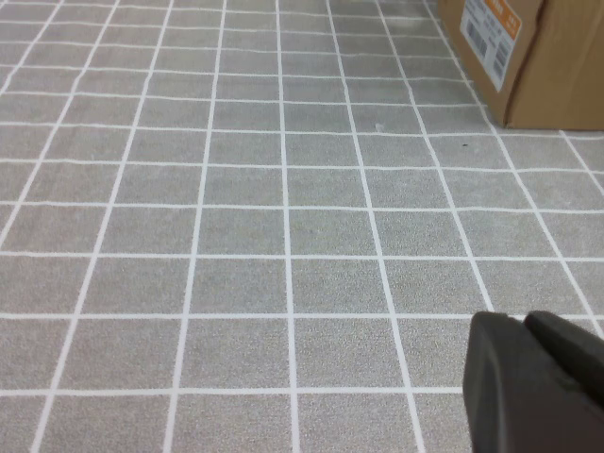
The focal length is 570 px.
Operator: What depth would a depth sensor at the camera report for the spot at pixel (382, 147)?
Robot: 37.7 centimetres
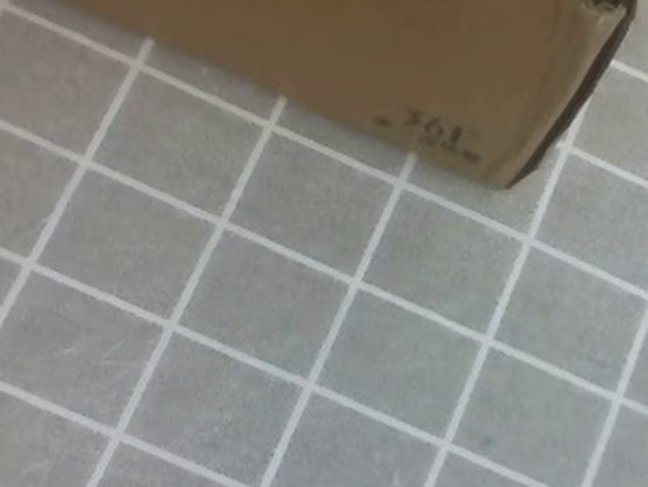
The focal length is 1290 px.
Operator: What depth would a depth sensor at the camera report for the spot at pixel (608, 460)?
Robot: 42.0 centimetres
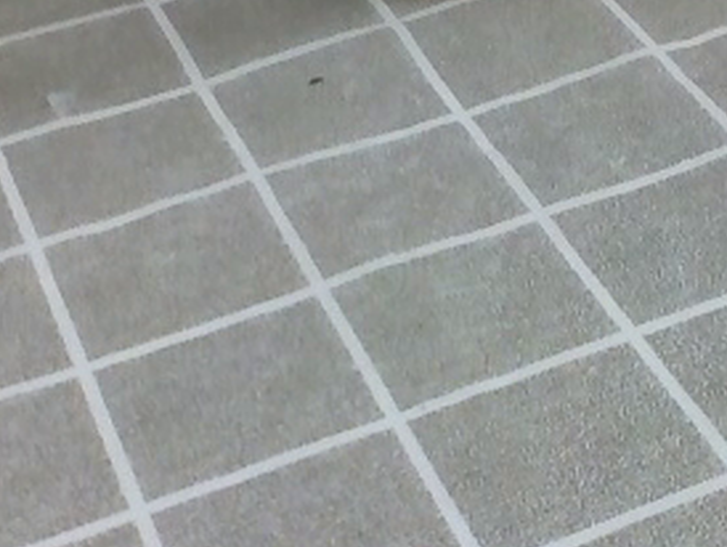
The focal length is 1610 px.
Operator: What depth would a depth sensor at the camera report for the spot at pixel (428, 545)?
Robot: 27.0 centimetres
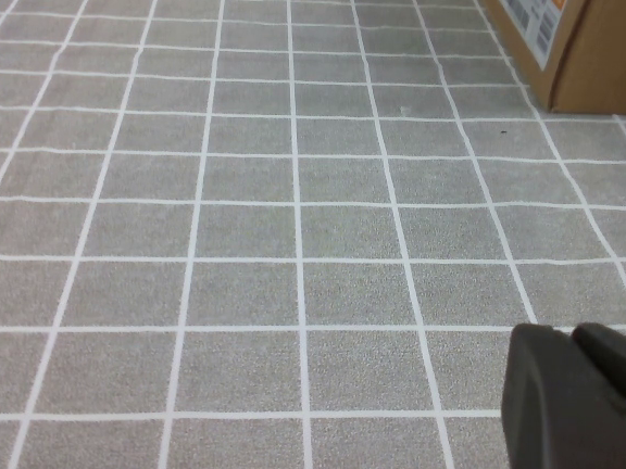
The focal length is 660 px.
Operator: What depth would a depth sensor at the camera report for the spot at pixel (329, 117)?
Robot: 38.5 centimetres
